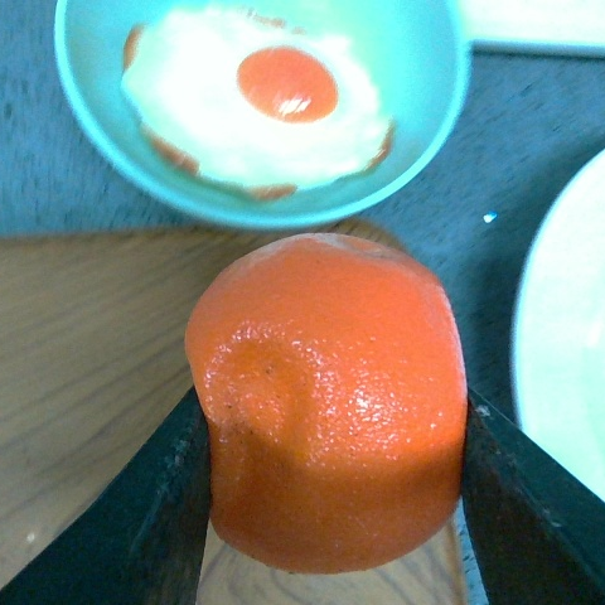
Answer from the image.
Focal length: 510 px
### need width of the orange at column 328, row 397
roughly 4.7 cm

